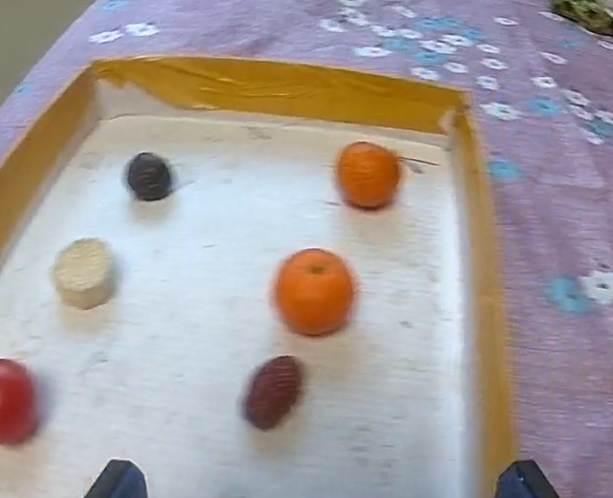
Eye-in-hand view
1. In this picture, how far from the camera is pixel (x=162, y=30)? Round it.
42 cm
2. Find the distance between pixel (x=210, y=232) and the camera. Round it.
27 cm
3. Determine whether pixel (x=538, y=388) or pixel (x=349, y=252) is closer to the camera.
Pixel (x=538, y=388)
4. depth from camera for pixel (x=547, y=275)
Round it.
26 cm
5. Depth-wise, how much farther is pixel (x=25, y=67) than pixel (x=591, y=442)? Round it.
117 cm
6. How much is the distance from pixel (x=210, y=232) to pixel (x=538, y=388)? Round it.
17 cm
